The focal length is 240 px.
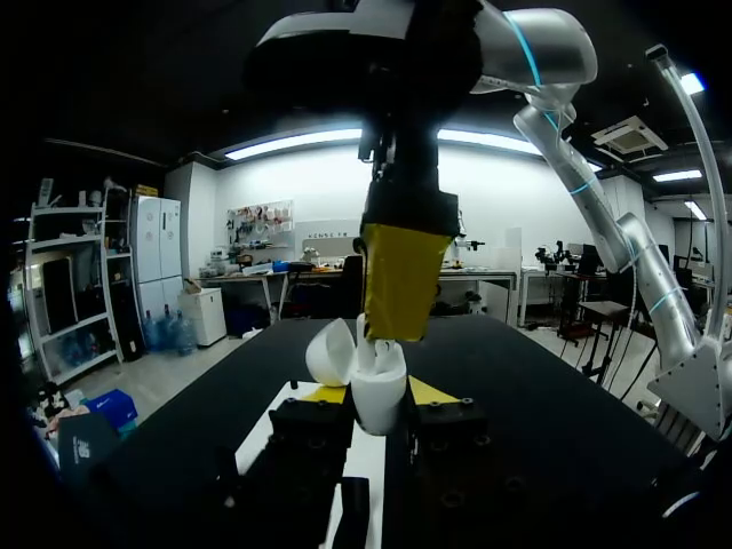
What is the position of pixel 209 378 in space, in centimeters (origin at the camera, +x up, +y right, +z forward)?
(-16.4, -31.5, 33.4)

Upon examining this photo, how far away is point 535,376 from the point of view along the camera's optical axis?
1.092 ft

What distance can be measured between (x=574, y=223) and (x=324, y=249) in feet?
12.811

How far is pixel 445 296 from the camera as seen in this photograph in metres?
3.080

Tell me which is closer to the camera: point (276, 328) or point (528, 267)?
point (276, 328)

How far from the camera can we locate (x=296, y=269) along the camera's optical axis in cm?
256.8

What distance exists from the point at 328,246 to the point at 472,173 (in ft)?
7.265

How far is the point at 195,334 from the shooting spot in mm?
2035

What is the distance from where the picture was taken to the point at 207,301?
2136 millimetres

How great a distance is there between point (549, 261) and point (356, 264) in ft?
7.589

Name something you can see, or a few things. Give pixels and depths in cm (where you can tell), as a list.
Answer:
- small white earbud [363, 347]
- white earbud case [376, 403]: 9.4 cm

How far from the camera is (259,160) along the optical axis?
296.5 cm

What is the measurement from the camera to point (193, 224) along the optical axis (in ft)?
8.585

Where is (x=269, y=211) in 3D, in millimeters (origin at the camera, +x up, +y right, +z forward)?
(1093, -1609, 3032)

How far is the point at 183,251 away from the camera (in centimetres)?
251.4

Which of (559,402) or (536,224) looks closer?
(559,402)

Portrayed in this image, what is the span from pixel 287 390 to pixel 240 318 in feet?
8.711
